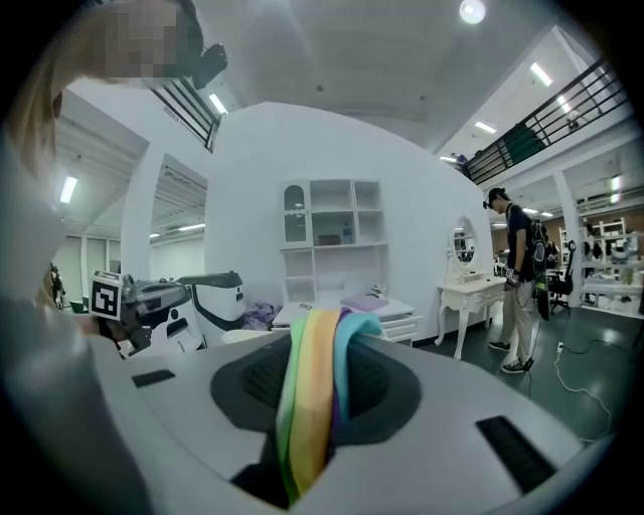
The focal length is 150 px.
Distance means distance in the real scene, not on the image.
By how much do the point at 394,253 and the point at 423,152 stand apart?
1.706 m

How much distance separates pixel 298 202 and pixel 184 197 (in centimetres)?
299.5

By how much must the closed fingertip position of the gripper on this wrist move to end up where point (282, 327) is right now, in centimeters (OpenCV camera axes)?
(-25.8, 44.5, 88.9)

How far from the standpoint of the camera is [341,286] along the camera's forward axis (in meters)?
1.663

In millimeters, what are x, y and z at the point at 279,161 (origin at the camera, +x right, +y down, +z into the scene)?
(-532, -1239, 1761)

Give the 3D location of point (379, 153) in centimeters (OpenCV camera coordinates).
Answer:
(81.5, -141.0, 177.0)

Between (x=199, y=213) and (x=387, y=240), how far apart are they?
14.144 ft

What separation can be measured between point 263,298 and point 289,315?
706mm

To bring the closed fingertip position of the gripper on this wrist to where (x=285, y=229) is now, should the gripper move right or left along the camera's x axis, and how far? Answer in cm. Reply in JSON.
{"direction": "left", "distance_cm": 32.0}

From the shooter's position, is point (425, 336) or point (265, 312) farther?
point (425, 336)

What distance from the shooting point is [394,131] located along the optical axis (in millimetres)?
3623

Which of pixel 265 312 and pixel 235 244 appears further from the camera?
pixel 235 244

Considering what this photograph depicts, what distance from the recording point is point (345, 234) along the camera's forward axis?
160.1 centimetres

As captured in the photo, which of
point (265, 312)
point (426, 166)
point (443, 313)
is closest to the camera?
point (265, 312)

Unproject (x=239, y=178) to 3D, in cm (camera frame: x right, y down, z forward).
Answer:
(-107.3, -104.6, 177.5)

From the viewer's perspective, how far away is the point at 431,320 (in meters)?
1.659

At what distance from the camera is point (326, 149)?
1.765 meters

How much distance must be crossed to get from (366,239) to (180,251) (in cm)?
560.1

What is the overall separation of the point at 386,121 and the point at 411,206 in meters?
4.276

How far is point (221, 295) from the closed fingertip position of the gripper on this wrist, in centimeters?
142.5

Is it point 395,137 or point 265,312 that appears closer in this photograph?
point 265,312

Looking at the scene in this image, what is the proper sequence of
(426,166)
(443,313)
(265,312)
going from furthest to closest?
(426,166) → (443,313) → (265,312)

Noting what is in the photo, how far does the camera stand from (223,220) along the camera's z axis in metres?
1.769

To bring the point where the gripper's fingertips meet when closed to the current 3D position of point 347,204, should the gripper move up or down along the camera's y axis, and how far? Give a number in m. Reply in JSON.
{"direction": "up", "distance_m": 0.633}

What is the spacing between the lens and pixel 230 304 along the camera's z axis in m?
1.259

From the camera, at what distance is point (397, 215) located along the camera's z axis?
1.716m

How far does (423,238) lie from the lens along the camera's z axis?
171.0 cm
